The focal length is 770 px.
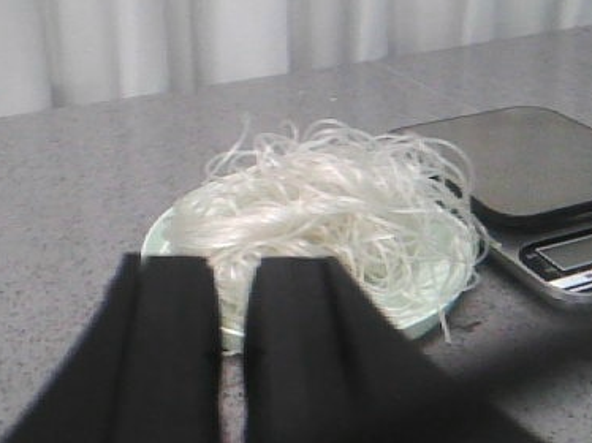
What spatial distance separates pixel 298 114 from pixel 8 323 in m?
0.349

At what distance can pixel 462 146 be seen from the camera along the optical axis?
522 millimetres

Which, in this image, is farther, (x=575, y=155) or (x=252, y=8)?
(x=252, y=8)

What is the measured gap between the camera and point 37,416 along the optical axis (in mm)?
76

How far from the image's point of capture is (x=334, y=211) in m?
0.392

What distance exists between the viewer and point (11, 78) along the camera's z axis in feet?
2.264

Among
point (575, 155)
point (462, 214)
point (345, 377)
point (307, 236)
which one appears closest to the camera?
point (345, 377)

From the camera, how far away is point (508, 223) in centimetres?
44.4

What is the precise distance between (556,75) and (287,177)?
18.54 inches

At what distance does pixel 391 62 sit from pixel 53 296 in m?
0.501

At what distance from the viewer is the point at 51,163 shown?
600 mm

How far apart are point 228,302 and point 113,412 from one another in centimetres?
29.8

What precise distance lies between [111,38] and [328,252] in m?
0.433

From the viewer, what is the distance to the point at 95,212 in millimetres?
526

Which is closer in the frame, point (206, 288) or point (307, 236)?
point (206, 288)

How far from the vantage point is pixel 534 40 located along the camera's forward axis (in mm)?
887

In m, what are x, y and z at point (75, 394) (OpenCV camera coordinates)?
(-0.022, 0.017, 0.080)

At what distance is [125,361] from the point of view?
0.288ft

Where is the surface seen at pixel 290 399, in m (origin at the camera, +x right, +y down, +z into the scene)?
(-0.001, 0.019, 0.086)

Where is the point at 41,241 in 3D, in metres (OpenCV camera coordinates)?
(-0.162, 0.013, 0.492)

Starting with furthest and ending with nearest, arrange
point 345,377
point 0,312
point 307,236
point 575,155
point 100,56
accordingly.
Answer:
point 100,56
point 575,155
point 0,312
point 307,236
point 345,377
